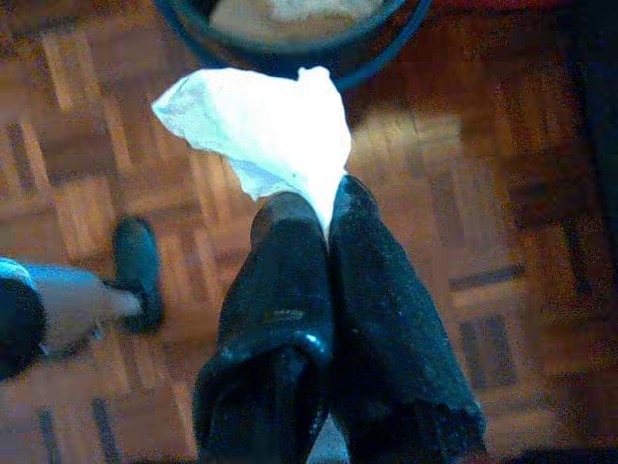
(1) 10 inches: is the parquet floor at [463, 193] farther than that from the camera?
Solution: yes
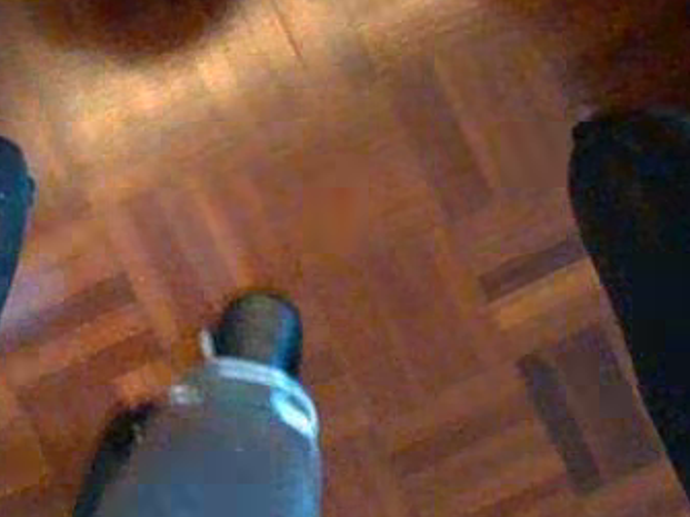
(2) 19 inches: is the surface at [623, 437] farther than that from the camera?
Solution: yes
